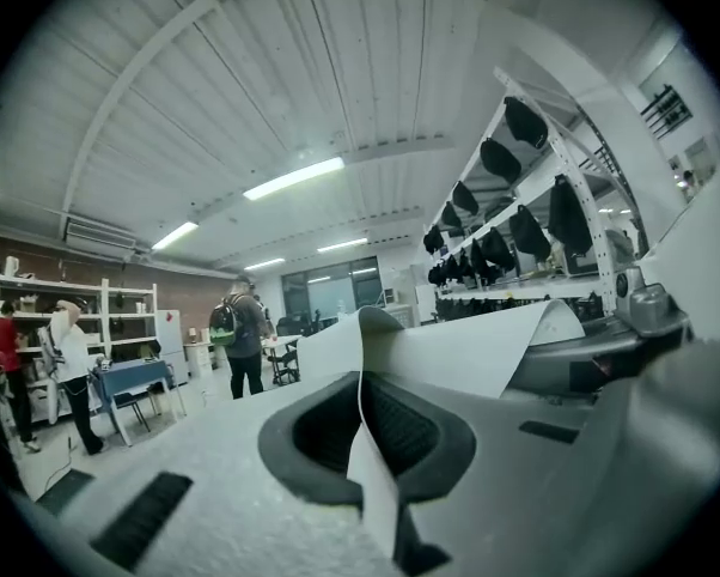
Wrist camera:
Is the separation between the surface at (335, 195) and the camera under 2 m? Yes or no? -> No
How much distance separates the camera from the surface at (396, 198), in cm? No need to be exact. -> 314 cm
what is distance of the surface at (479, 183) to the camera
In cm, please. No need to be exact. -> 114 cm
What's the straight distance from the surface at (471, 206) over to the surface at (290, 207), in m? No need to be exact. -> 2.78 m
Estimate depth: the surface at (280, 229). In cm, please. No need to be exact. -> 352 cm
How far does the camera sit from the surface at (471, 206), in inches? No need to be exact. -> 41 in
